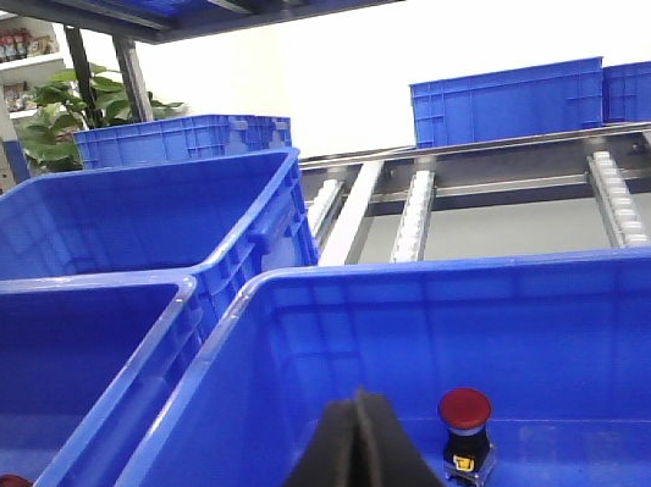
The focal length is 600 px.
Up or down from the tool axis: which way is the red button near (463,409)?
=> down
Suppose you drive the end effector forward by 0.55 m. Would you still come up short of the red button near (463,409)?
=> no
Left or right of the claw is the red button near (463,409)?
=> right
